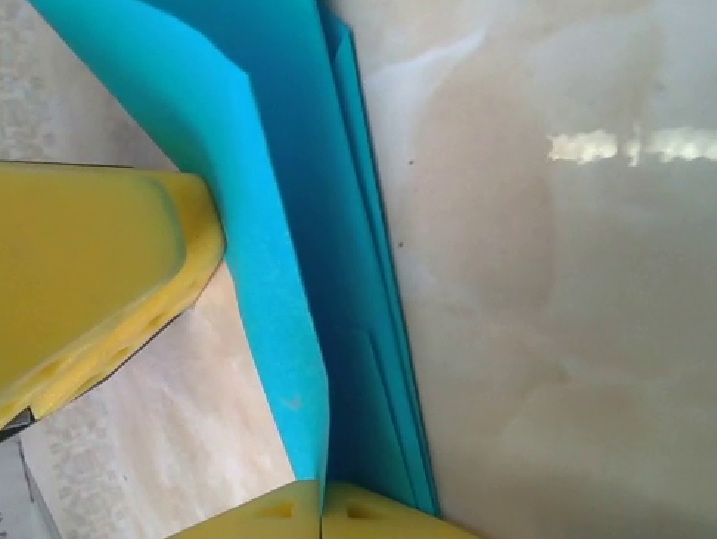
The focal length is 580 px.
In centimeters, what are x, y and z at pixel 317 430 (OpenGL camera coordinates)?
(-0.6, -2.5, -8.8)

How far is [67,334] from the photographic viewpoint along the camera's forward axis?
6.7 centimetres

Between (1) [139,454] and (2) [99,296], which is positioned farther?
(1) [139,454]

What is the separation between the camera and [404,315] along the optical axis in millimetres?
76

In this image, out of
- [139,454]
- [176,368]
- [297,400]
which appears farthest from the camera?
[139,454]

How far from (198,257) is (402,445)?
4.5cm

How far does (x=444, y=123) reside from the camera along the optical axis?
0.215 ft

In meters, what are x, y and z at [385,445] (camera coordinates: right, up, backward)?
(0.004, -0.025, -0.081)

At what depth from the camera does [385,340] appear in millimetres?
77

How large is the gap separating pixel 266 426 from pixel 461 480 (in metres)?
0.051

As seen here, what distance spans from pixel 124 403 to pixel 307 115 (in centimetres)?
16.0

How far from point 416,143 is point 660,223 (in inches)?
1.13

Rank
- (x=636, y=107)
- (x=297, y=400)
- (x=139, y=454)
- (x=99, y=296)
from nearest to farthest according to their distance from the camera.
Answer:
(x=636, y=107) → (x=99, y=296) → (x=297, y=400) → (x=139, y=454)

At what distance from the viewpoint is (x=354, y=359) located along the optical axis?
3.22 inches

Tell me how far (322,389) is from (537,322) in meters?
0.036

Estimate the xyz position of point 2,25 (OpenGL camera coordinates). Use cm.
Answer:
(-15.2, 10.4, -23.9)

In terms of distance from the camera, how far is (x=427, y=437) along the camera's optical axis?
0.077 m

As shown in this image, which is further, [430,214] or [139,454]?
[139,454]

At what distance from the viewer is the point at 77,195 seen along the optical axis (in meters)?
0.073

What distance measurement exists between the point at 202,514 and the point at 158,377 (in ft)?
0.132

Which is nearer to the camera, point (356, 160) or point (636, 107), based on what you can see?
point (636, 107)

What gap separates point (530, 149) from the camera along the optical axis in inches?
2.28

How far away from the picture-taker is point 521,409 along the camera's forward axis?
64mm
